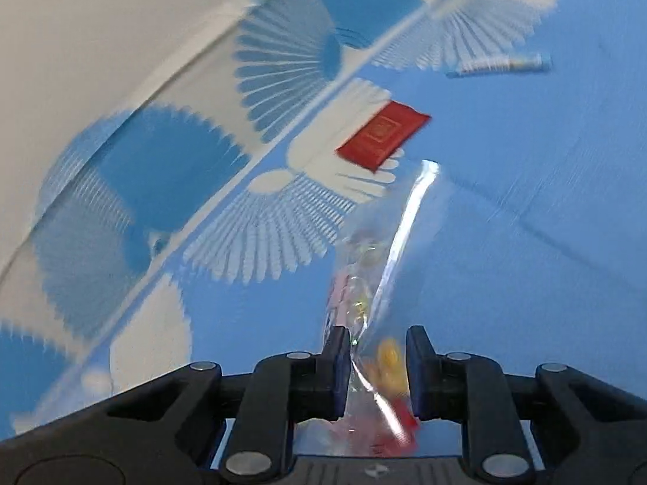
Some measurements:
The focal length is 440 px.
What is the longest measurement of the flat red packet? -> 3 inches.
